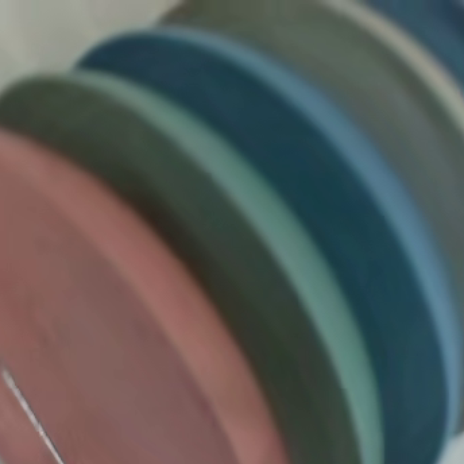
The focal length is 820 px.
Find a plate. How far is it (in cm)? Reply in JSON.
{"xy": [324, 167], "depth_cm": 22.5}
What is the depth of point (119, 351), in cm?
23.6
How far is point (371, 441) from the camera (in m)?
0.229
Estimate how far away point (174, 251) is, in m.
0.230
